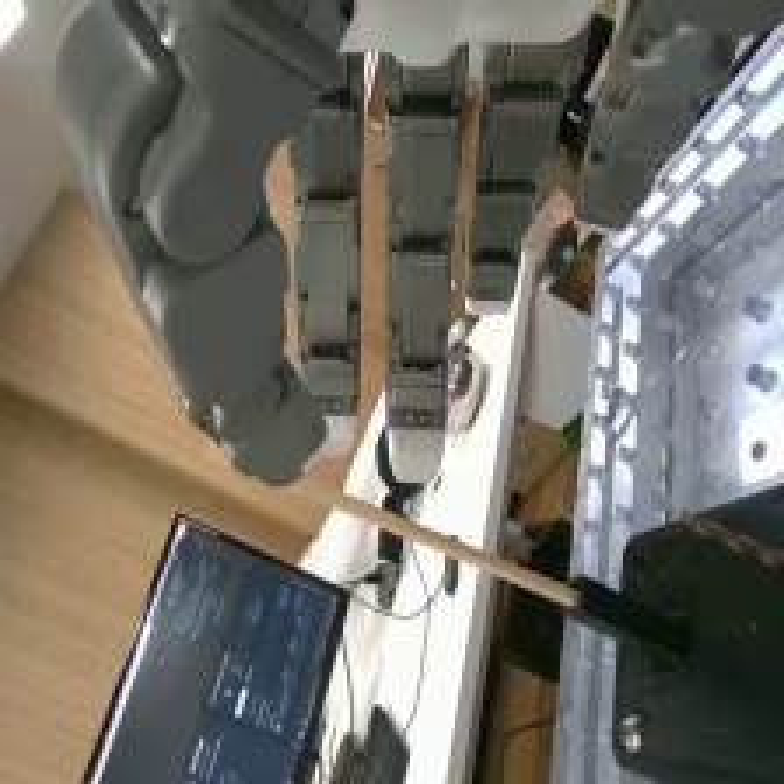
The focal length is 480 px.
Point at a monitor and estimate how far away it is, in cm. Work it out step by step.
Pixel: (225, 680)
Edge pixels: (133, 649), (321, 716)
Apparent span = sqrt((321 - 133)^2 + (716 - 649)^2) = 200 px
Physical span ≈ 32.5 cm
Distance = focal length * physical span / apparent span = 480 * 32.5 / 200 = 78.0 cm
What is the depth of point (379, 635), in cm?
88.9
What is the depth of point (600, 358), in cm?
30.1
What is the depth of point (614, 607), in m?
0.172
